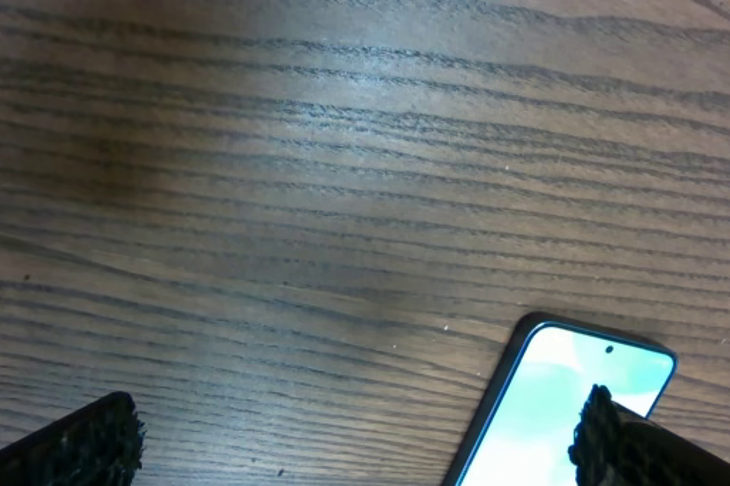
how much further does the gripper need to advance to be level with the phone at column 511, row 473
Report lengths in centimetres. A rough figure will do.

6

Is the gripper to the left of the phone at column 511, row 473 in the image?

yes

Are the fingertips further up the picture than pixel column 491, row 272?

no

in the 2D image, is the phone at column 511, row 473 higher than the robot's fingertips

no

